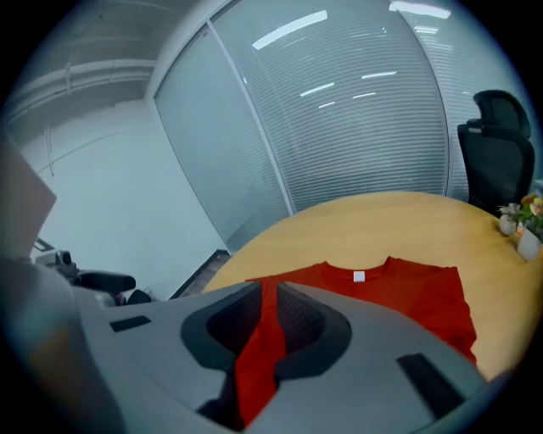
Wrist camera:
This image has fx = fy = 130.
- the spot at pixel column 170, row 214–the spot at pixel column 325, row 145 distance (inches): 62.0
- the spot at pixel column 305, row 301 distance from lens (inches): 2.8
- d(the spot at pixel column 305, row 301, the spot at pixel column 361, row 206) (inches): 19.4
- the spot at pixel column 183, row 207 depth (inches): 51.9
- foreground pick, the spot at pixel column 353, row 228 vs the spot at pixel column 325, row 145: spot at pixel column 353, row 228
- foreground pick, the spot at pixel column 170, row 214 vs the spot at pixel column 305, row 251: spot at pixel column 305, row 251
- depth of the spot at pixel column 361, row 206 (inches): 16.7
